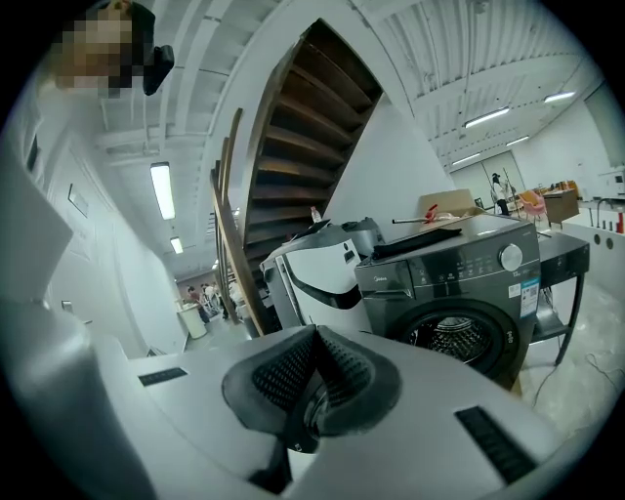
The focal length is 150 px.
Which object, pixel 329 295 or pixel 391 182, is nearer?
pixel 329 295

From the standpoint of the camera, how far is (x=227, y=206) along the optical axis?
5.386 ft

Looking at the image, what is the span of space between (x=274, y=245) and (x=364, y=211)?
1341mm

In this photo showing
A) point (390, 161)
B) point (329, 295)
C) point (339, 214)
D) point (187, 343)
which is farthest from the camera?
point (187, 343)

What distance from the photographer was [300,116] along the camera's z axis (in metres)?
1.08

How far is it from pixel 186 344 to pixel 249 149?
4283mm

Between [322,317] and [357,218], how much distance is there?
1563 mm

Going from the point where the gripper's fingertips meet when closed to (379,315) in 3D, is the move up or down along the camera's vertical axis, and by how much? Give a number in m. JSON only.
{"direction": "down", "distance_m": 0.198}

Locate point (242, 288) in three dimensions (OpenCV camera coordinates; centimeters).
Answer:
(-81.2, 40.7, 159.4)

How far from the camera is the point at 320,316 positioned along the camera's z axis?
88.0 centimetres

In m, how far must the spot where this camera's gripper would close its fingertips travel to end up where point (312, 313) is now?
0.87

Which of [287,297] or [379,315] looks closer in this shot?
[379,315]

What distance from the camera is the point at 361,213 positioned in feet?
6.45

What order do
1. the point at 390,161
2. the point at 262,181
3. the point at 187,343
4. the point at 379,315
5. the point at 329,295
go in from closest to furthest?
the point at 379,315 → the point at 329,295 → the point at 262,181 → the point at 390,161 → the point at 187,343

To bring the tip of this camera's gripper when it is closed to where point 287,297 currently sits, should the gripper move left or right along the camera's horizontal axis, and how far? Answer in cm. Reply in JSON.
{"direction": "left", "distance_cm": 17.4}

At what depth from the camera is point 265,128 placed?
95.2 cm

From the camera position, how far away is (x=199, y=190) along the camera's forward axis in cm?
197.4

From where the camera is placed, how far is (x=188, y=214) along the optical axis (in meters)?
2.56

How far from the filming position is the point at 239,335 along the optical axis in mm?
2731

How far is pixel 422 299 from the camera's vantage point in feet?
1.31

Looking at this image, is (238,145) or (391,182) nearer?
(238,145)

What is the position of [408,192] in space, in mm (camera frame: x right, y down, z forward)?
(1190, -754, 1581)

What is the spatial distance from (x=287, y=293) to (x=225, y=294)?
9.143 ft

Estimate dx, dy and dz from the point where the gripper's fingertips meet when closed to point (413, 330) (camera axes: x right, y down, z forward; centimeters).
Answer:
(37.8, 23.2, 34.2)

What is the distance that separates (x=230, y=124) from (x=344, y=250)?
65.57 inches

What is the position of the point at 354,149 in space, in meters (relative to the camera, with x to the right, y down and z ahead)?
(0.565, -1.428, 1.761)

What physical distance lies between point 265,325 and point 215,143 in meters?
2.23
